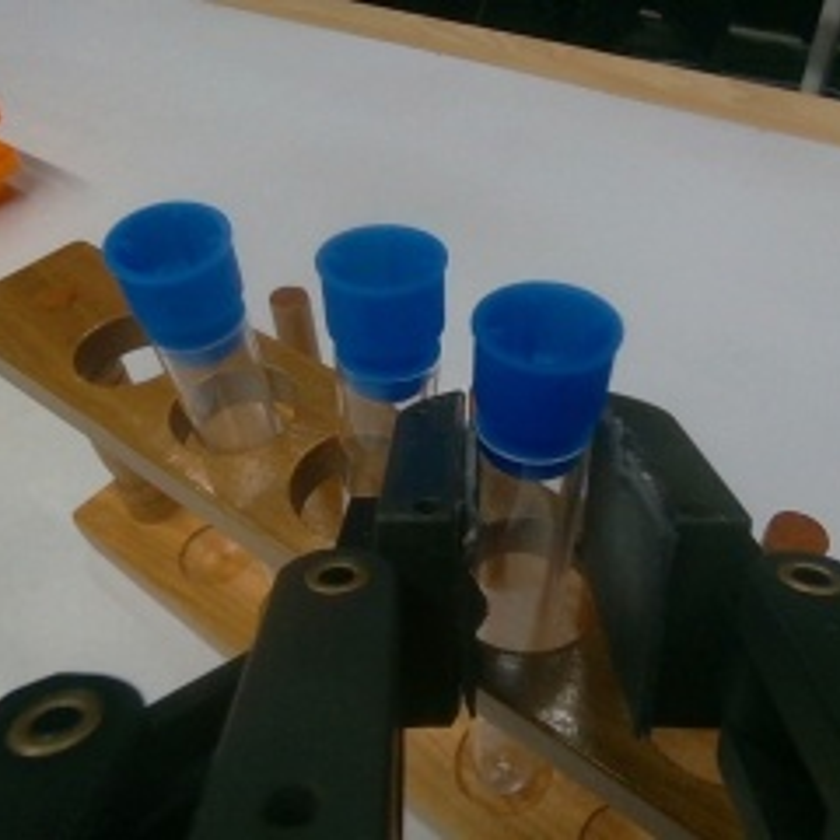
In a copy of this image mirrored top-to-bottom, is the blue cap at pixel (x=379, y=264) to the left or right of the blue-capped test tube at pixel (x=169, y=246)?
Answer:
right
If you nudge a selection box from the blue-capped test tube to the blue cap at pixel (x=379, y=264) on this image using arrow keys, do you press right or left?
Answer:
right
